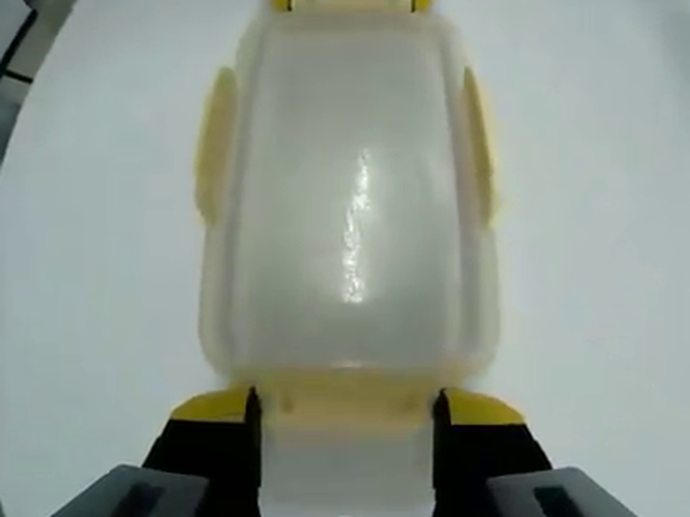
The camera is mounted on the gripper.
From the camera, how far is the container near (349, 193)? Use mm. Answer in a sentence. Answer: Its depth is about 138 mm.
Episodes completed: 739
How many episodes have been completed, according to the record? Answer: 739 episodes
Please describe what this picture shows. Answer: A translucent, pale container with yellow clips along its sides is on a white surface, with a gripper's black and yellow fingers visible at the bottom.
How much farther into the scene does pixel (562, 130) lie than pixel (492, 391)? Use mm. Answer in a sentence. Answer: Pixel (562, 130) is farther by 21 mm.
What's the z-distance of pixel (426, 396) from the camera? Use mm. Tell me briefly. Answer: Approximately 121 mm.
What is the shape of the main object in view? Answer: It is roughly rectangular with rounded corners.
